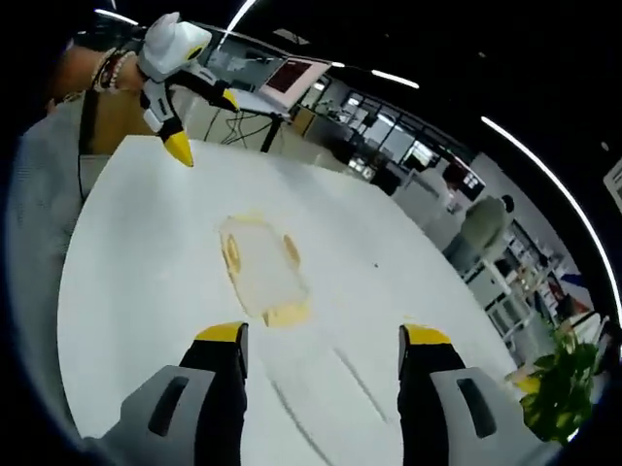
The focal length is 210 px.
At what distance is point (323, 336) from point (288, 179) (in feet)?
1.482

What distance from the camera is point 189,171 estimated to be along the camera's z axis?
1.207ft

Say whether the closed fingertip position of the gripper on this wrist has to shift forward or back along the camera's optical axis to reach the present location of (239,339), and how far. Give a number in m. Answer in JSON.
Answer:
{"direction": "back", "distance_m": 0.044}

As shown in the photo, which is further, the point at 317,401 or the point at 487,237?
the point at 487,237

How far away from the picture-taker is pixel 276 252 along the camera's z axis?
335 millimetres

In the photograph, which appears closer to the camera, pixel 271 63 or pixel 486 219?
pixel 486 219

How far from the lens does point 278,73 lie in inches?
26.22

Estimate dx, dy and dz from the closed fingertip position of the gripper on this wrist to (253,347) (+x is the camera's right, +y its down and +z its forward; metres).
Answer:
(-0.086, 0.071, 0.073)

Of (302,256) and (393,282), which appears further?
(393,282)

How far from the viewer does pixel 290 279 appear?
30.7 centimetres

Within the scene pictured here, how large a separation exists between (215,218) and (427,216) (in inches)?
50.23

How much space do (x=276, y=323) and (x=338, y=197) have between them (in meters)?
0.502

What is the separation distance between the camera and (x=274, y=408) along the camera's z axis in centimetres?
15.5

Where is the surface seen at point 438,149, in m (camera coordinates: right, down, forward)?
(3.267, -2.386, 4.588)

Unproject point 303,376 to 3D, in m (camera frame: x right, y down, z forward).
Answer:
(-0.018, 0.165, 0.201)

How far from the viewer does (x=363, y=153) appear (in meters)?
4.940

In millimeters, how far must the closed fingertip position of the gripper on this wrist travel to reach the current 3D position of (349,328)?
188

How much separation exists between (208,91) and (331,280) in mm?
370

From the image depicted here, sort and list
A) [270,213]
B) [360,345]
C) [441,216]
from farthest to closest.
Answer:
1. [441,216]
2. [270,213]
3. [360,345]

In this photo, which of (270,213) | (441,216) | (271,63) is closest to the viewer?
(270,213)

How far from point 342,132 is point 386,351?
5561mm

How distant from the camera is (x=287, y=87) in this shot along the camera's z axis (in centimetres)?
60.1

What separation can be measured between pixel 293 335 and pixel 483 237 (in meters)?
2.464

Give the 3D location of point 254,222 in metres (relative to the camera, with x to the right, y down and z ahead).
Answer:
(-0.118, -0.024, 0.360)

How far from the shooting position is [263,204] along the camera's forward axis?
421mm

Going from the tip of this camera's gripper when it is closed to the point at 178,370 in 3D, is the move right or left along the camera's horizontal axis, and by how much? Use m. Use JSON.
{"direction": "left", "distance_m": 0.065}

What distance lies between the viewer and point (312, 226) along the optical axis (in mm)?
451
